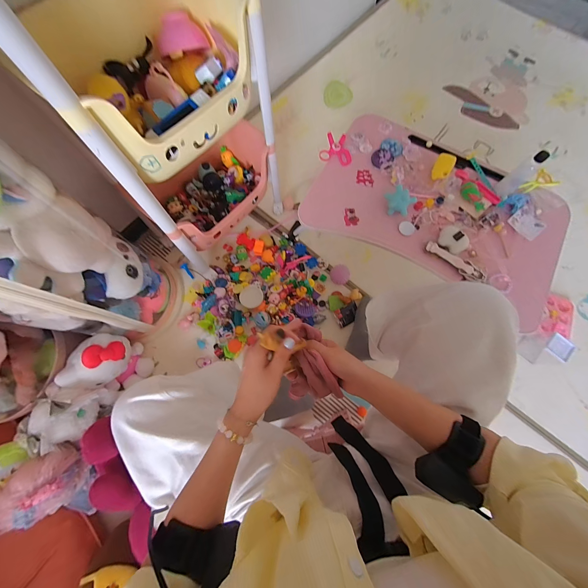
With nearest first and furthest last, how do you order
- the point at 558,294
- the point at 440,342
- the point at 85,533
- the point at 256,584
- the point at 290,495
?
the point at 256,584 → the point at 290,495 → the point at 440,342 → the point at 85,533 → the point at 558,294

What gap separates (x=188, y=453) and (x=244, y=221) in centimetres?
72.6

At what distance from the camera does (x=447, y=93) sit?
111.7cm

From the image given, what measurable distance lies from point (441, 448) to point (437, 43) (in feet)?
5.427

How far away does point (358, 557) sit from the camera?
9.14 inches

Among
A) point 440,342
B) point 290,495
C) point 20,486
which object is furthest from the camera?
point 20,486

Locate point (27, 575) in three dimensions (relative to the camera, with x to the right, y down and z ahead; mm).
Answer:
(-625, 659, 612)

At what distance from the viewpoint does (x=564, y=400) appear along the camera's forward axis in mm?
752

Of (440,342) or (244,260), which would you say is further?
(244,260)

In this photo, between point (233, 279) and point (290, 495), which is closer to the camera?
point (290, 495)

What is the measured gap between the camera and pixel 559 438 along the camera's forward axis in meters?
0.742

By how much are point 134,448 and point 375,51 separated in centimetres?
159.9

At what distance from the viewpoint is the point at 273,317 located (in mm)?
785

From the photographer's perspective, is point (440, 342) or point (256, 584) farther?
point (440, 342)

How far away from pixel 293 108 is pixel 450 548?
1.241 m

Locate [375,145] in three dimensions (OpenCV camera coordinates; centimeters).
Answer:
(21.2, -38.6, 68.1)

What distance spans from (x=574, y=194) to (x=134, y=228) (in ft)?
5.131

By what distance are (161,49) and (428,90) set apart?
1100 mm

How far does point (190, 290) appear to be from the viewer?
0.849 meters

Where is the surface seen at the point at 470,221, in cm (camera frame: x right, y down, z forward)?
(41.8, -17.2, 62.1)

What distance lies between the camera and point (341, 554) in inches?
8.97

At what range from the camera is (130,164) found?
446mm

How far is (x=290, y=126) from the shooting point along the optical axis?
99.1 cm
